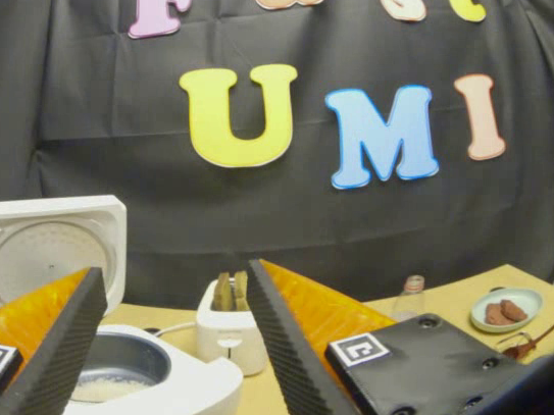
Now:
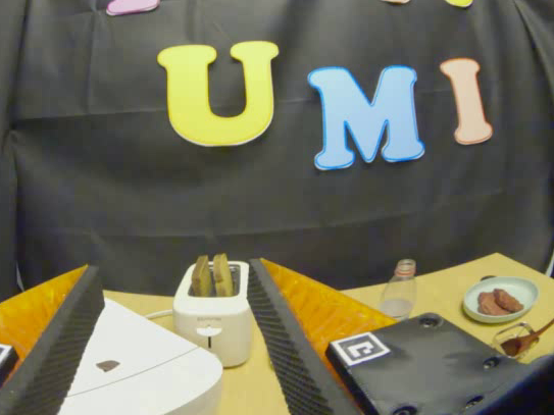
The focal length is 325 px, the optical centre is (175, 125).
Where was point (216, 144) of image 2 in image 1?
[237, 165]
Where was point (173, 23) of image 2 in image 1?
[194, 46]
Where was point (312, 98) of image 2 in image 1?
[330, 119]
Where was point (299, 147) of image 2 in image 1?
[317, 167]
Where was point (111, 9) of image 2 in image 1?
[133, 32]
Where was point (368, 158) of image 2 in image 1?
[384, 177]
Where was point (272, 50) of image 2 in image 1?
[291, 73]
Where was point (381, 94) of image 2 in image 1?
[396, 113]
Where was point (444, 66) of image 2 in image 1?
[458, 83]
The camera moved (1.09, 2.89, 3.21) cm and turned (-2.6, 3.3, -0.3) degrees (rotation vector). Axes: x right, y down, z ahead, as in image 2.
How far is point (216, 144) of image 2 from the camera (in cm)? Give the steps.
In image 1: (237, 165)
Lens distortion: too large to triangulate
Estimated depth ≈ 89.8 cm
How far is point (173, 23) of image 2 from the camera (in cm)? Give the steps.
In image 1: (194, 46)
Lens distortion: too large to triangulate
Estimated depth ≈ 101.1 cm
